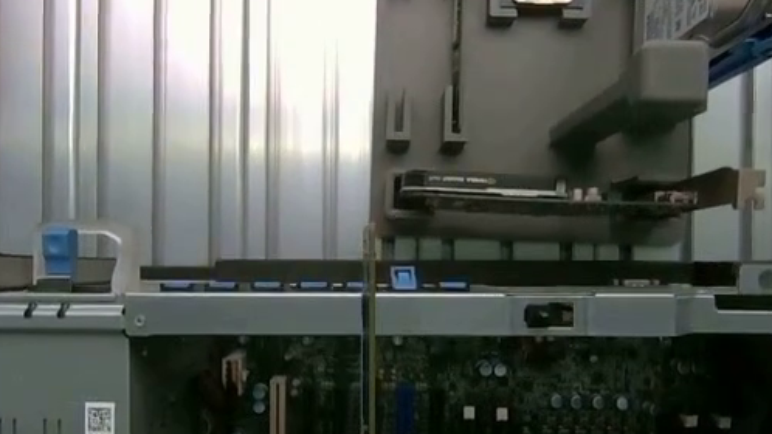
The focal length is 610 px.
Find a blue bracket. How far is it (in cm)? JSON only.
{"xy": [61, 242], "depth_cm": 25.9}
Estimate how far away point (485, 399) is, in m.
0.39
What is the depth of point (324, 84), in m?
0.41
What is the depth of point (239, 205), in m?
0.42
